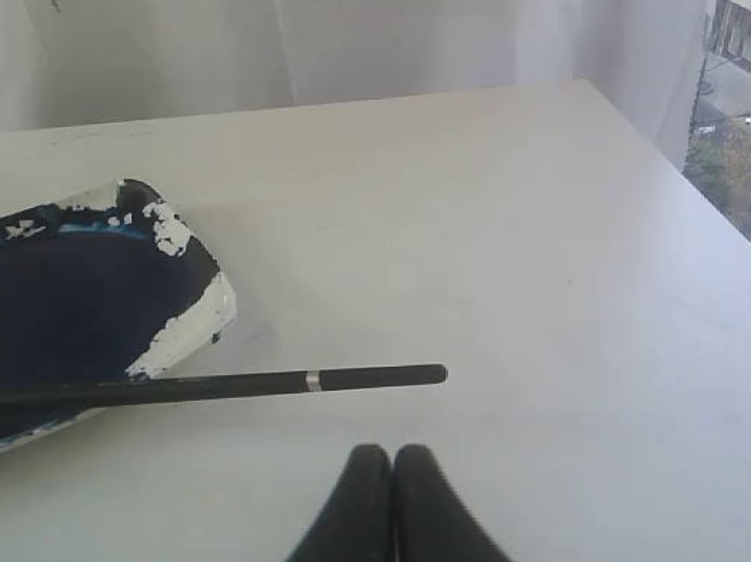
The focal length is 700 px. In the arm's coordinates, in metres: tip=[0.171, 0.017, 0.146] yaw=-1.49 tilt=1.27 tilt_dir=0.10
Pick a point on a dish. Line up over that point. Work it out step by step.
Dish: at (187, 324)
Where the gripper would land: below the image
Error right in the image: about -0.115 m
Error up in the image: about 0.239 m
Image right, in the arm's axes = (cos(yaw), sin(yaw)) = (cos(-1.49), sin(-1.49)) = (0.081, -0.997)
Image up, in the arm's axes = (-sin(yaw), cos(yaw)) = (0.997, 0.081)
Move = error right * image right + error up * image up = -0.115 * (0.081, -0.997) + 0.239 * (0.997, 0.081) = (0.229, 0.134) m
New position = tip + move = (0.171, 0.017) + (0.229, 0.134) = (0.400, 0.151) m
Distance to move = sqrt(0.229^2 + 0.134^2) = 0.265 m
Lined up before moving (within 0.02 m)? 0.265 >= 0.02, so no
